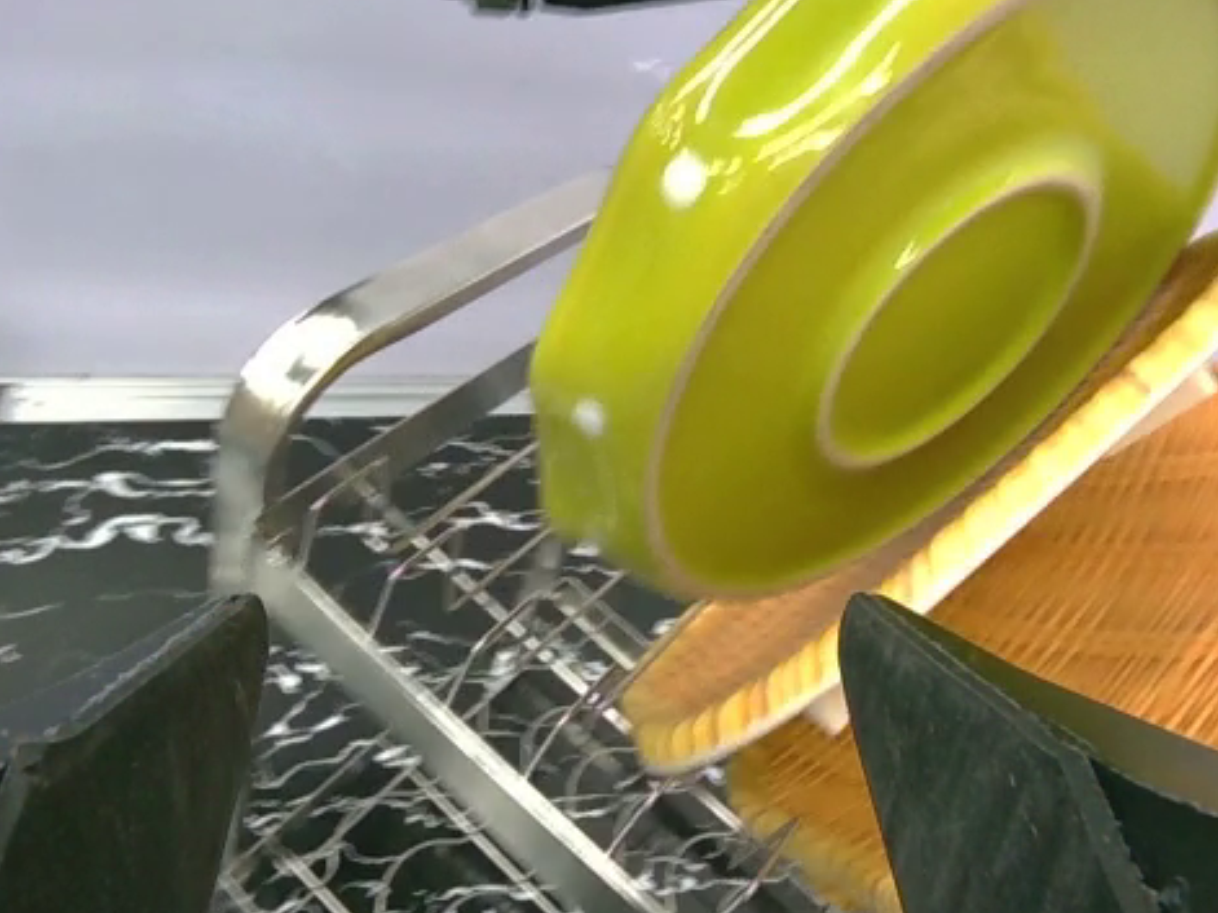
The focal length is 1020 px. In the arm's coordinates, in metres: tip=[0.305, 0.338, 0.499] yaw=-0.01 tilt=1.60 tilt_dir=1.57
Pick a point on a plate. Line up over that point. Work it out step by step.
Plate: at (927, 177)
Going straight down, the gripper lands: below the image
Offset right in the image ~ 0.061 m
Offset up in the image ~ 0.082 m
Image right, in the arm's axes = (cos(yaw), sin(yaw)) = (cos(-0.01), sin(-0.01)) = (1.000, -0.010)
Image up, in the arm's axes = (-sin(yaw), cos(yaw)) = (0.010, 1.000)
Move = offset right * image right + offset up * image up = 0.061 * (1.000, -0.010) + 0.082 * (0.010, 1.000) = (0.062, 0.081) m
Goal = tip + move = (0.305, 0.338) + (0.062, 0.081) = (0.367, 0.419) m
Distance to move = sqrt(0.062**2 + 0.081**2) = 0.102 m
Lined up already (within 0.02 m)? 0.102 >= 0.02, so no
